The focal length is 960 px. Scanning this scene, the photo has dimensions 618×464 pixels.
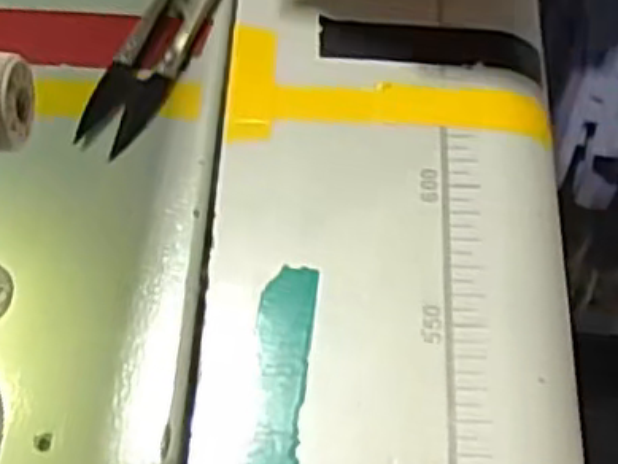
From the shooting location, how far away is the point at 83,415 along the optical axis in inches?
11.10

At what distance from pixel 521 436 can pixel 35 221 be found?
16.7 cm

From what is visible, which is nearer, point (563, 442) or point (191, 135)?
point (563, 442)

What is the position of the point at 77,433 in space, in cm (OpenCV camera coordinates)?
(-6.7, 5.8, 27.9)

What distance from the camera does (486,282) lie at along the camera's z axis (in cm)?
29.6

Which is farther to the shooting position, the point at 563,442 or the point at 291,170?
the point at 291,170

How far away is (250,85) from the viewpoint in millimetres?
336

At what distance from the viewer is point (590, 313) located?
37.28 inches

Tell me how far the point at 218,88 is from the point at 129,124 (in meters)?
0.033

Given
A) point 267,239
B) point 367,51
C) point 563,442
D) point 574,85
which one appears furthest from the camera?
point 574,85

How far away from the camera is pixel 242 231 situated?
1.013ft

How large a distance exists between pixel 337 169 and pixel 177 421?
0.324 feet

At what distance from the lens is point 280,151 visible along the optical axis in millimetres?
324

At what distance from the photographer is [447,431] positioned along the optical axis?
0.899ft

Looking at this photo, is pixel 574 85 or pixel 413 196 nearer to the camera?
pixel 413 196

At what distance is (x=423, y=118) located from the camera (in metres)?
0.329

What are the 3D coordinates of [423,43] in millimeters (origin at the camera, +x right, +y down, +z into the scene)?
(41, -67, 344)

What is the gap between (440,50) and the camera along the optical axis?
34.2cm

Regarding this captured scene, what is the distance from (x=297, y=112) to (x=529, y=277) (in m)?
0.097

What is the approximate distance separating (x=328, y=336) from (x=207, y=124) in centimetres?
8.7

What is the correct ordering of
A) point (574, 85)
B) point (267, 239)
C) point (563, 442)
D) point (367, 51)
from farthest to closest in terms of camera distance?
point (574, 85) > point (367, 51) > point (267, 239) > point (563, 442)

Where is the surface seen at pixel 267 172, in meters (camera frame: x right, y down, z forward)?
(-0.014, -0.020, 0.320)

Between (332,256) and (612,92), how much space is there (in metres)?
0.471
